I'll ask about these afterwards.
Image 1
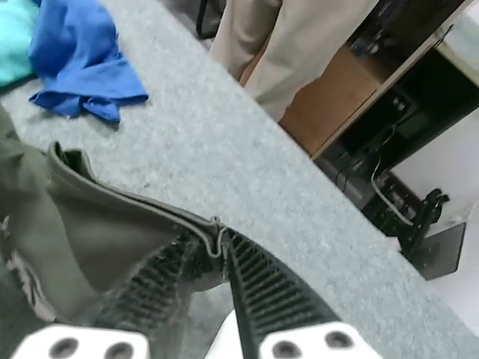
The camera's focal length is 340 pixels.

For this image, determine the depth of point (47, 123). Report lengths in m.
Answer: 0.418 m
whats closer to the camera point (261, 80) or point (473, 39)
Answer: Point (261, 80)
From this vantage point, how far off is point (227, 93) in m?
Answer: 0.567 m
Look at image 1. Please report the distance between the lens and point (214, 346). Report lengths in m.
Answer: 0.356 m
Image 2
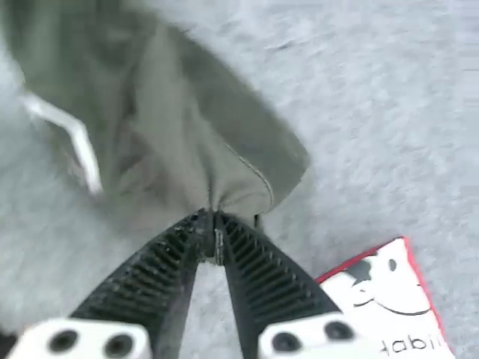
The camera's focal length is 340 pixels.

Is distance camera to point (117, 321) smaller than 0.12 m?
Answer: Yes
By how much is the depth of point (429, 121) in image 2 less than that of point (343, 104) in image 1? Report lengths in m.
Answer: 1.016 m
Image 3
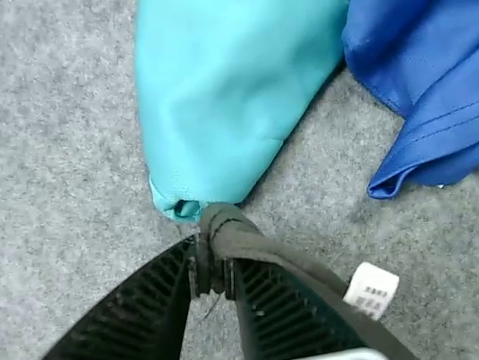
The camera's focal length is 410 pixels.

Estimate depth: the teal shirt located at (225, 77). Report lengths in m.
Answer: 0.161 m
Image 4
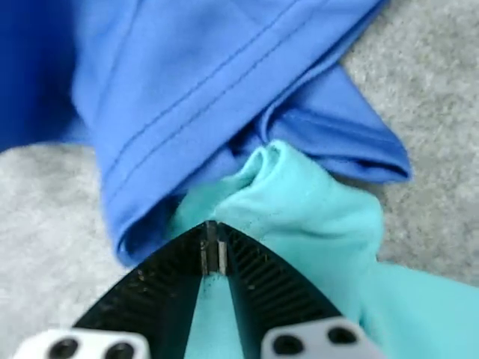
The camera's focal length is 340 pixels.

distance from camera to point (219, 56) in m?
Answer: 0.112 m
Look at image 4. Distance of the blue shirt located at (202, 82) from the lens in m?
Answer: 0.112 m
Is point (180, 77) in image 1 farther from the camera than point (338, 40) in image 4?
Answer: Yes
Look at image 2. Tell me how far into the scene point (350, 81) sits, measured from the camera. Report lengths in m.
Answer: 0.268 m
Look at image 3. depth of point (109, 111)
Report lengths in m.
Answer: 0.194 m
